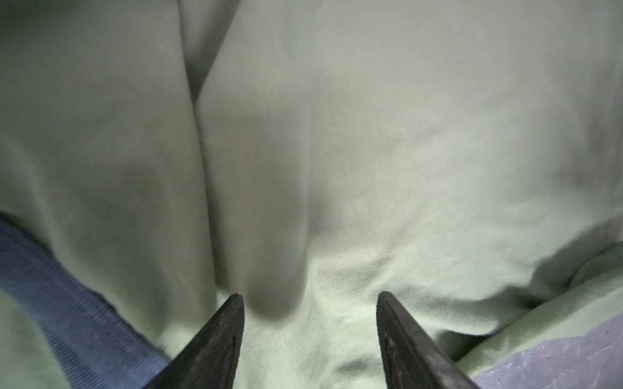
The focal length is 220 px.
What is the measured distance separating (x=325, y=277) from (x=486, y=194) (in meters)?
0.123

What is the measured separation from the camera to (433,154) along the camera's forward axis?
135 millimetres

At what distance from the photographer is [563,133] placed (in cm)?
16.3

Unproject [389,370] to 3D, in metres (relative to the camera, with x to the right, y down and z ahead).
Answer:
(0.029, 0.065, 0.082)

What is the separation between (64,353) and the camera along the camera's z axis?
0.086 meters

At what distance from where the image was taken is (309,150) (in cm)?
11.6

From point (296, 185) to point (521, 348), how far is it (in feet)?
0.644

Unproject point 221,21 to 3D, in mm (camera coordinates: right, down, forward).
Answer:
(-40, -70, 98)

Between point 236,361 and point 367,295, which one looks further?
point 367,295

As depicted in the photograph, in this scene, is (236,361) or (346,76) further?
(346,76)

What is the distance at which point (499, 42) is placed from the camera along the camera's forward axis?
0.451 feet

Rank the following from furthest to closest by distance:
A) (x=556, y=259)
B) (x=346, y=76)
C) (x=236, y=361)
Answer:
(x=556, y=259) → (x=346, y=76) → (x=236, y=361)

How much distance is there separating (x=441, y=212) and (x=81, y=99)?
191 millimetres

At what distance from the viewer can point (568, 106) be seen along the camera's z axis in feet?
0.529

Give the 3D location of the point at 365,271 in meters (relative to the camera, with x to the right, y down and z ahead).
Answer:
(0.034, 0.048, 0.133)

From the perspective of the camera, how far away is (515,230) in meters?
0.163

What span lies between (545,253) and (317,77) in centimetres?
22.2

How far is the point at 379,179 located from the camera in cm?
12.8

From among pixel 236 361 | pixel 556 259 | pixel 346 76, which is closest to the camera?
pixel 236 361

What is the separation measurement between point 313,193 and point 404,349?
0.073m

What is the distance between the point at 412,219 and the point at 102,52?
0.171m

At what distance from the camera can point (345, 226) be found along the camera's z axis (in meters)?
0.127

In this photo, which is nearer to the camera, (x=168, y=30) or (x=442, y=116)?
(x=168, y=30)
